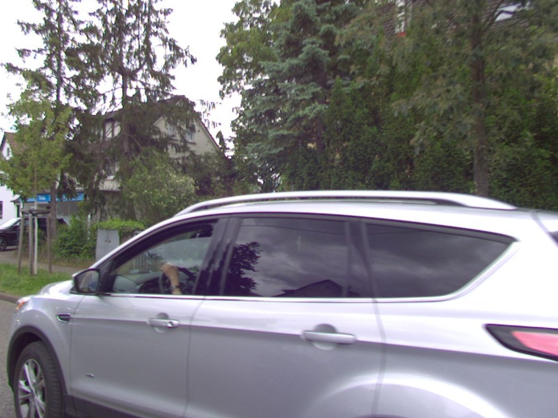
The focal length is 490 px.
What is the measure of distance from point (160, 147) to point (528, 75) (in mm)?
20602

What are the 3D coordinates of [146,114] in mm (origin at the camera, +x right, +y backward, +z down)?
(-6275, -22506, -4348)

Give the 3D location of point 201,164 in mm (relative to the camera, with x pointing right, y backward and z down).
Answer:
(-3905, -23828, -2128)

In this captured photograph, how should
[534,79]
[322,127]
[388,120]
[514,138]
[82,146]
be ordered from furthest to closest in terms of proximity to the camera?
[82,146] > [322,127] > [388,120] > [514,138] > [534,79]

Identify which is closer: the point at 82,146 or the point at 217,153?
the point at 82,146

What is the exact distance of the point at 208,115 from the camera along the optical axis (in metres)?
26.4

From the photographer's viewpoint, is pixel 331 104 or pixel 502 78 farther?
pixel 331 104

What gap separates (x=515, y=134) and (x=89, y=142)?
50.8 feet

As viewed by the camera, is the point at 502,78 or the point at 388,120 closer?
the point at 502,78

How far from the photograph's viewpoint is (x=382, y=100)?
32.9 feet

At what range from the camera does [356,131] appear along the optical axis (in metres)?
9.51

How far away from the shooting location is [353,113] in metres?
9.52

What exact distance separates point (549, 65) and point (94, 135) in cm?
1958

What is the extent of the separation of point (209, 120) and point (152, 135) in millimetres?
3092

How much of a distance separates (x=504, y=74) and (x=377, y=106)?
18.5 ft

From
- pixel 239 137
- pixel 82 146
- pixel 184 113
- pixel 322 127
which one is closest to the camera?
pixel 322 127

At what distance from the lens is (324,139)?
11.7 metres

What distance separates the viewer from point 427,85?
5.20 m

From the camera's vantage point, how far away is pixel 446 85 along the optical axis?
5.28 meters

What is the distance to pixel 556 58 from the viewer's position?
169 inches

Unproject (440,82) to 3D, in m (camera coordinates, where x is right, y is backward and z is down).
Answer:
(1.67, -5.25, -1.28)

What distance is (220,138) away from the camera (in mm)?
29554

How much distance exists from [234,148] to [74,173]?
15254mm
